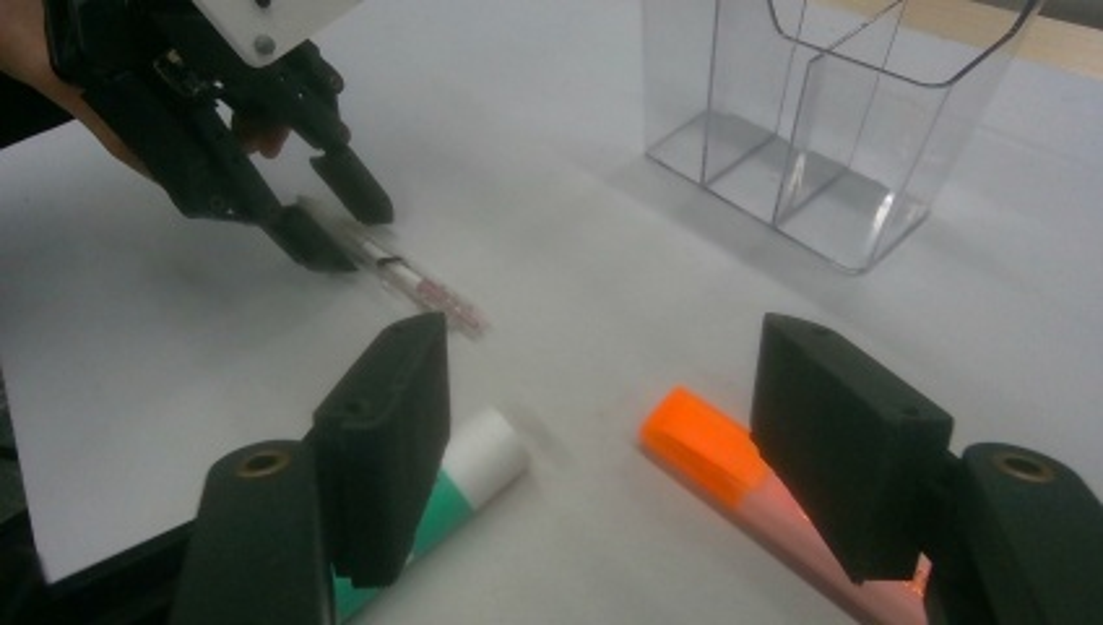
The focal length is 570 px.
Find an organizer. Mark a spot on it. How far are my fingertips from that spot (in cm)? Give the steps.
Where the fingertips would meet: at (595, 345), depth ≈ 11.2 cm
Organizer: at (818, 97), depth ≈ 19.8 cm
Ahead = object depth − fingertip depth = 19.8 − 11.2 = 8.6 cm
Right of the fingertips ≈ 8.5 cm
Down from the fingertips ≈ -8.2 cm
Total distance = √(ahead² + right² + down²) = √(8.6² + 8.5² + (-8.2)²) = 14.6 cm
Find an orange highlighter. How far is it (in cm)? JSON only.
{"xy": [695, 441], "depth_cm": 18.6}
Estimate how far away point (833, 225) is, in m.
0.228
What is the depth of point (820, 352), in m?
0.083
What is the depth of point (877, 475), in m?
0.069
